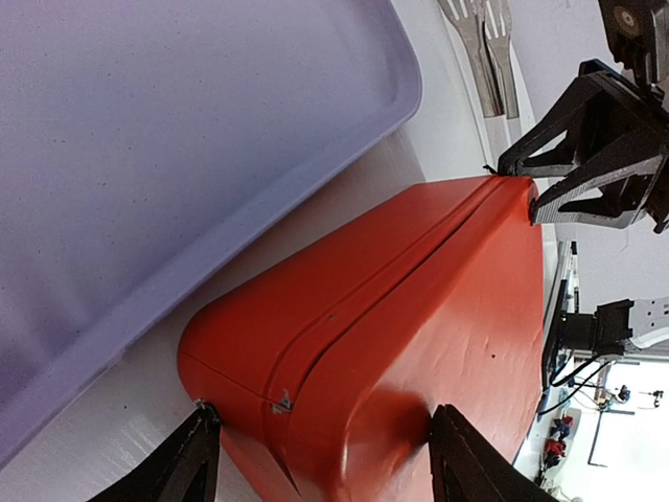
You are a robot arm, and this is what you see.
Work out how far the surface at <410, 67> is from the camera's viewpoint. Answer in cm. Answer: Approx. 19.8 cm.
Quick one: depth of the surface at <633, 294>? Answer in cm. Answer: Approx. 53.9 cm.
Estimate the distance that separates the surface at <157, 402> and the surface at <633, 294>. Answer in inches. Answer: Approx. 32.3 in.
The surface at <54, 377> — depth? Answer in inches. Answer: Approx. 3.1 in.
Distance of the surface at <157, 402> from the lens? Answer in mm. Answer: Approx. 101 mm.
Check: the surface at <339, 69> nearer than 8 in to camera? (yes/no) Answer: Yes.
